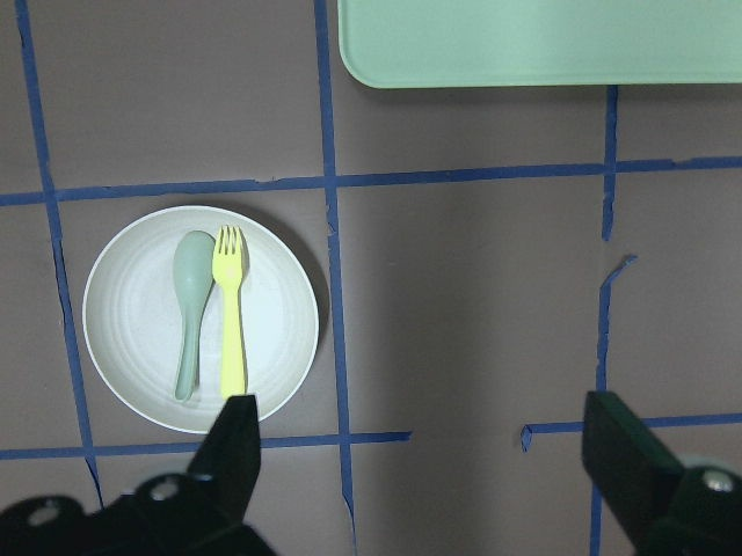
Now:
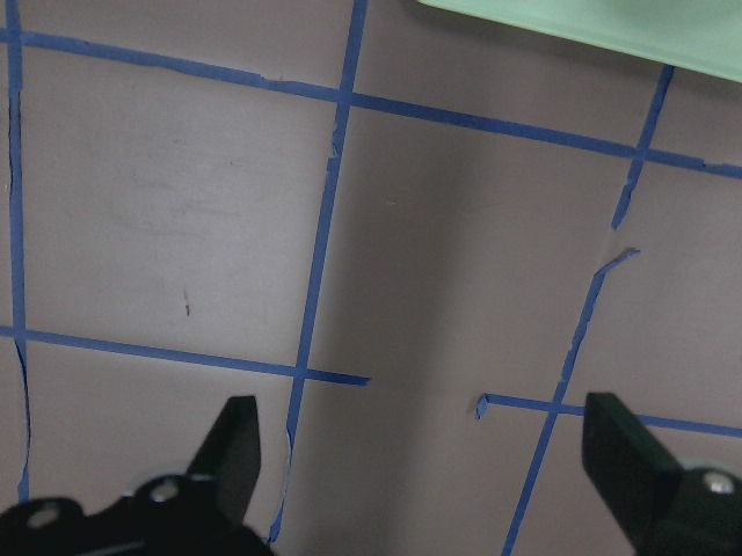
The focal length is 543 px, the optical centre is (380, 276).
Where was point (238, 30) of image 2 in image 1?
[229, 148]
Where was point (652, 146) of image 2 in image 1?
[618, 159]
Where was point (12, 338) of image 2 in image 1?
[83, 457]
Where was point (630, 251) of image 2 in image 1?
[628, 259]
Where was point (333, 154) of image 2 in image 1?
[331, 232]
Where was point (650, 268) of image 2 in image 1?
[653, 269]
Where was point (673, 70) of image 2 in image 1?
[616, 88]
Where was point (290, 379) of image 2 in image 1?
[336, 447]
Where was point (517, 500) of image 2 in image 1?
[589, 530]
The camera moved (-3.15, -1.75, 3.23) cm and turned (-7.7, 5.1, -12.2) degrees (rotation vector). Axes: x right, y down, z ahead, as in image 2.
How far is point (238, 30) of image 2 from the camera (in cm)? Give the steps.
In image 1: (229, 148)
Lens distortion: small
Without the rotation = (229, 148) rotated by (7.7, -5.1, 12.2) degrees = (209, 26)
Parallax in x = 209 - 238 = -29 px
Pixels from centre = 209 - 380 = -171 px
Depth = (focal length * move right - pixels from centre * move ahead) / parallax = (543 * (-3.15) - (-171) * 3.23) / (-29) = (-1710.45 - (-552.33)) / (-29) = -1158.12 / (-29) = 39.9 cm
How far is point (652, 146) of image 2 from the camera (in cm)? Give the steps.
In image 1: (618, 159)
Lens distortion: small
Without the rotation = (618, 159) rotated by (7.7, -5.1, 12.2) degrees = (596, 135)
Parallax in x = 596 - 652 = -56 px
Pixels from centre = 596 - 380 = 216 px
Depth = (focal length * move right - pixels from centre * move ahead) / parallax = (543 * (-3.15) - 216 * 3.23) / (-56) = (-1710.45 - 697.68) / (-56) = -2408.13 / (-56) = 43.0 cm
